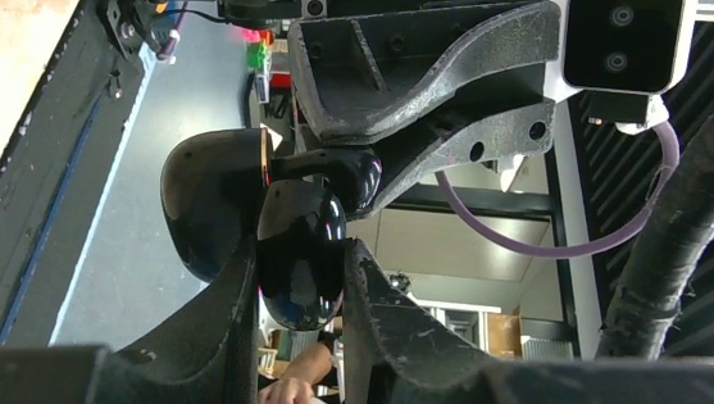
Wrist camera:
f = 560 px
I need to know which of the spot at <365, 134> and the spot at <42, 272> is farther from the camera. Answer in a sentence. The spot at <42, 272>, it's more distant.
hey which is further back, the spot at <330, 141> or the spot at <264, 50>
Answer in a sentence. The spot at <264, 50> sits farther back.
distance camera the spot at <157, 243>
Tell me briefly. Approximately 0.586 m.
quick check: the spot at <286, 284> or the spot at <231, 330> closer to cam? Tell me briefly. The spot at <231, 330>, I think.
